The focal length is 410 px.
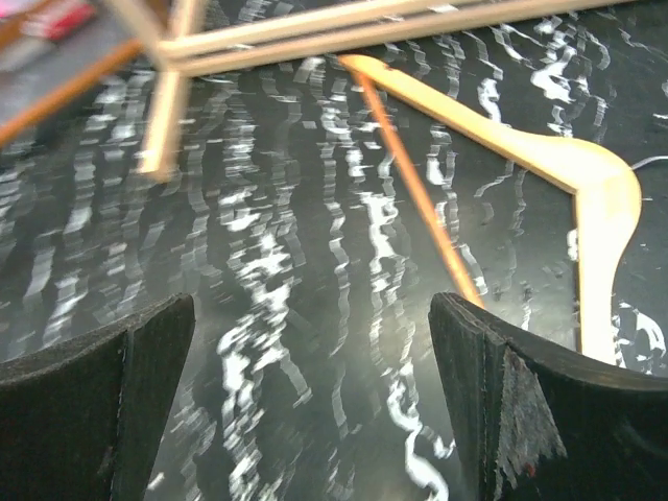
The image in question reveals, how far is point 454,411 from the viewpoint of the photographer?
0.412 ft

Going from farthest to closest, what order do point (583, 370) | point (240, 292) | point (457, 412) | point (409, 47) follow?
1. point (409, 47)
2. point (240, 292)
3. point (457, 412)
4. point (583, 370)

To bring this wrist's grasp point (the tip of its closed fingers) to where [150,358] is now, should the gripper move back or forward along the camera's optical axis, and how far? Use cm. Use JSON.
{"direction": "back", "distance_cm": 3.9}

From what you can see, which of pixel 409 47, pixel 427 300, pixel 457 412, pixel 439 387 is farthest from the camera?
pixel 409 47

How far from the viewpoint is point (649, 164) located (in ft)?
1.037

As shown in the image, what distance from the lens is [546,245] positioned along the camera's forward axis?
1.035 ft

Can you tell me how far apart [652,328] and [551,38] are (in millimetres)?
267

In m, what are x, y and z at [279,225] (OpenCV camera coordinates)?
(-0.051, -0.026, 0.378)

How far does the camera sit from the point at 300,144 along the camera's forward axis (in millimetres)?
401

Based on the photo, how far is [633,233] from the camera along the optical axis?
0.994 ft

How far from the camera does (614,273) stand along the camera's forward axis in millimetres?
297

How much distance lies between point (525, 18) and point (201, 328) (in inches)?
16.24

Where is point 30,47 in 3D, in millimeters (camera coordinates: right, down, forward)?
(-402, -273, 537)

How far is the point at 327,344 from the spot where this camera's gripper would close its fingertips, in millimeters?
191

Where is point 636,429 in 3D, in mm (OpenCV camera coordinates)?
(41, 24, 55)

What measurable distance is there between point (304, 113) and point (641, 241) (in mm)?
311

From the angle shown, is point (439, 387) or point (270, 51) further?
point (270, 51)

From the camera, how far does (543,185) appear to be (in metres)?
0.331

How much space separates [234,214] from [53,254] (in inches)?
8.30

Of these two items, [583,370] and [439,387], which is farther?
[439,387]

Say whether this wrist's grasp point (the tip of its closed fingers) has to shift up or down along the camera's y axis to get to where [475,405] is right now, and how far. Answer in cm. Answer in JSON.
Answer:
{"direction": "down", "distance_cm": 2.3}

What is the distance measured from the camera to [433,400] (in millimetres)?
300

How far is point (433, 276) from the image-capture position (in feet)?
1.080

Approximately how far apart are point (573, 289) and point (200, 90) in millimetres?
419

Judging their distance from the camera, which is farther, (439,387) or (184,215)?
(184,215)

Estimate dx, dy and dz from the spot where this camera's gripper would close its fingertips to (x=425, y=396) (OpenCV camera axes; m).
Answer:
(0.075, 0.088, 0.153)

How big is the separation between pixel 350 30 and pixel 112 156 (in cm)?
29.3
